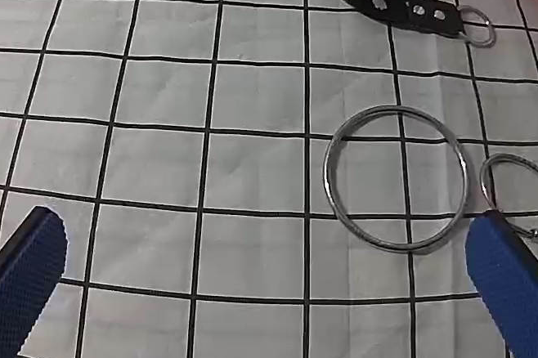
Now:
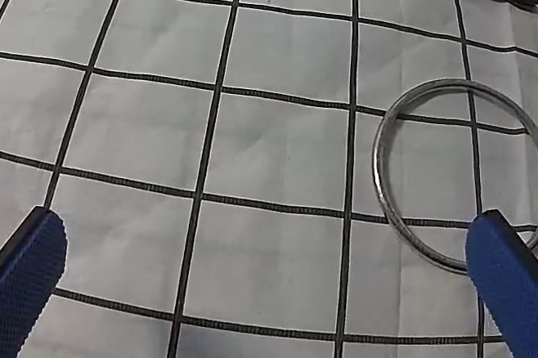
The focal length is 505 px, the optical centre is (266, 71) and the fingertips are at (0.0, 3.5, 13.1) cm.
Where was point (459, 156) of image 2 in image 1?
[391, 164]
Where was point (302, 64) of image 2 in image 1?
[267, 104]
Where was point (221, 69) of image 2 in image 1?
[208, 114]
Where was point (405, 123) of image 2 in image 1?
[348, 143]
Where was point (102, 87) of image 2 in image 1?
[122, 136]
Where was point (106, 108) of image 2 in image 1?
[127, 152]
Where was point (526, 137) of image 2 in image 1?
[446, 145]
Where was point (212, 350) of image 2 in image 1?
[217, 316]
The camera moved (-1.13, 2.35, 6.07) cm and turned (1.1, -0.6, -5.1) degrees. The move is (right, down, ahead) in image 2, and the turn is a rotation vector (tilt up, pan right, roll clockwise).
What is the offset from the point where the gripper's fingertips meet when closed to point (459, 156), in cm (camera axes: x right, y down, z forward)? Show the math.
Match in image 1: (391, 164)
Lens distortion: too large to triangulate
Estimated depth ≈ 16.4 cm
Right of the camera ≈ 6.7 cm
Down from the camera ≈ 2.9 cm
Offset = (right, down, depth) − fingertips = (6.7, 2.9, 16.4) − (0.0, 3.5, 13.1) = (6.7, -0.6, 3.3) cm
If I closed now, would that point be between the fingertips? no
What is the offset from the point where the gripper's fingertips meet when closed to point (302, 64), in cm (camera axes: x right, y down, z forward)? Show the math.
Match in image 1: (267, 104)
Lens distortion: small
Without the rotation = (267, 104) rotated by (-1.1, 0.6, 5.1) degrees = (269, 114)
Parallax in y = 114 − 64 = 50 px
Pixels from centre = 114 − 71 = 43 px
Depth = (focal length × move down − pixels from centre × move ahead) / parallax = (505 × 2.35 − 43 × 6.07) / 50 = (1186.75 − 261.01) / 50 = 925.74 / 50 = 18.5 cm
Right of the camera = (x − centre x) × depth / focal length = (302 − 266) × 18.5 / 505 = 1.3 cm
Down from the camera = (y − centre y) × depth / focal length = (64 − 71) × 18.5 / 505 = -0.3 cm
Offset = (right, down, depth) − fingertips = (1.3, -0.3, 18.5) − (0.0, 3.5, 13.1) = (1.3, -3.8, 5.4) cm
If I closed now, would that point be between the fingertips? no
